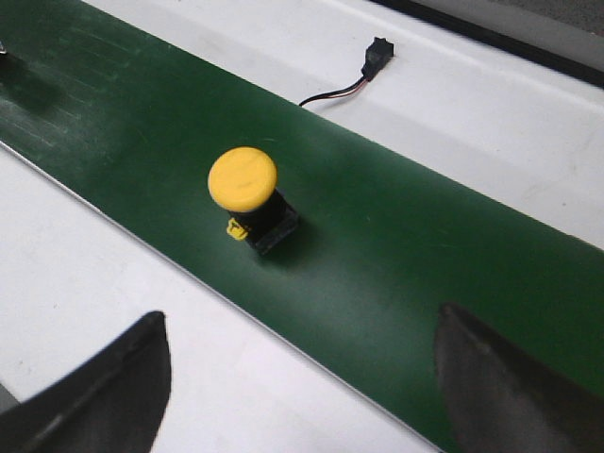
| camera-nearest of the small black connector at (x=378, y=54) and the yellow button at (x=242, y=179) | The yellow button. |
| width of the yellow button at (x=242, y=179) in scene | 3.8 centimetres. |
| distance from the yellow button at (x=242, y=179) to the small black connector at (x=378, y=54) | 24.5 centimetres. |
